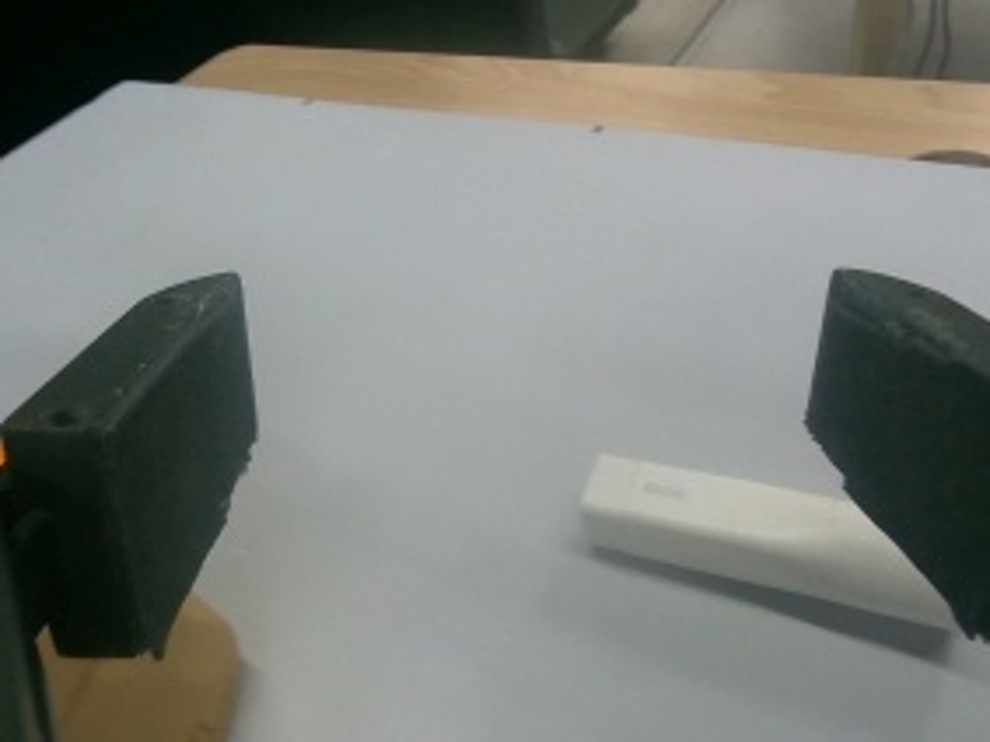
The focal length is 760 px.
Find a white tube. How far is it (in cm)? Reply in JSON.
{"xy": [729, 526], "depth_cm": 18.3}
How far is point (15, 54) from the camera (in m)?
0.89
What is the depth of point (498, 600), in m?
0.20
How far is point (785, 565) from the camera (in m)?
0.18
